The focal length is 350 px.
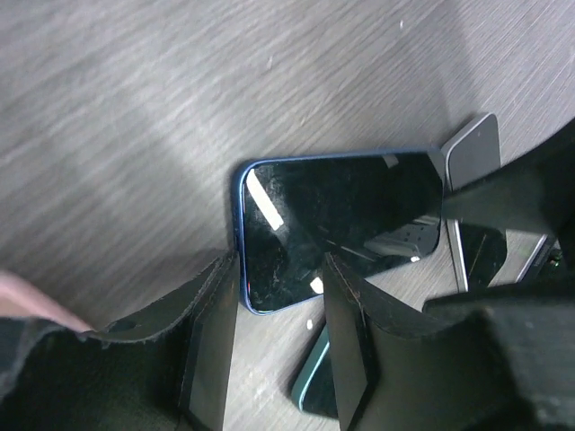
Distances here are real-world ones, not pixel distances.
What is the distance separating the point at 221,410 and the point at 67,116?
0.104m

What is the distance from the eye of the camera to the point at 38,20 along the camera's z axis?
0.332 ft

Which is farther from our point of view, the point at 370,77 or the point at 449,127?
the point at 449,127

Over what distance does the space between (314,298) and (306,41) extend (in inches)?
4.81

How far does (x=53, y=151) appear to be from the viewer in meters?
0.109

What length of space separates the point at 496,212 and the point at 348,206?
0.111 m

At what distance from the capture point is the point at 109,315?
0.127 m

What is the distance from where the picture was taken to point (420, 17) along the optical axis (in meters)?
0.202

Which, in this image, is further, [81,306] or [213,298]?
[81,306]

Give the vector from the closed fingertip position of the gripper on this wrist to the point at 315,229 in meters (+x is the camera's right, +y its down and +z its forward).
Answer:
(0.016, -0.012, 0.020)

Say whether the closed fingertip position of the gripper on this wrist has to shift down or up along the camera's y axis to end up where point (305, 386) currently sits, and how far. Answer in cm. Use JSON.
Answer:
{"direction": "down", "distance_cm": 7.0}

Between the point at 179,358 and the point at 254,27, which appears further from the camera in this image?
the point at 254,27

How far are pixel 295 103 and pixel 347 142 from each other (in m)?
0.038

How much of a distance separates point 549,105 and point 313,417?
1.171 ft

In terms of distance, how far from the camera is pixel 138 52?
11.8 centimetres

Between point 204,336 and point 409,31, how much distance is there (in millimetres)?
198

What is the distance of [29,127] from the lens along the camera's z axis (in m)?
0.104

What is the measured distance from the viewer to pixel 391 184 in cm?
19.6

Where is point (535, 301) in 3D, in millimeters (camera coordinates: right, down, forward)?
(98, 33, 139)

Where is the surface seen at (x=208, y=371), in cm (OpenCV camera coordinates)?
(-2.0, 3.9, 8.9)

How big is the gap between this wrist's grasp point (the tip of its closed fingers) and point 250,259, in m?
0.013

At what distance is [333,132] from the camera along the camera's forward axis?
0.177 metres

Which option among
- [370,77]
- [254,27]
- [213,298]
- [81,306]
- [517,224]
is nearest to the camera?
[213,298]

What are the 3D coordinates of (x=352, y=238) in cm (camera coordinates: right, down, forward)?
(3.4, 1.1, 18.6)

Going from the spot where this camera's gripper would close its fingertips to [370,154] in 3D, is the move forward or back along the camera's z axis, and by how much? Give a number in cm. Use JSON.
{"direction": "forward", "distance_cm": 3.4}

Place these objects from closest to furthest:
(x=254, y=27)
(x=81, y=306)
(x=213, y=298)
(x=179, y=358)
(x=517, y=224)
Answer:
(x=179, y=358), (x=213, y=298), (x=81, y=306), (x=254, y=27), (x=517, y=224)

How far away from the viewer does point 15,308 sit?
105mm
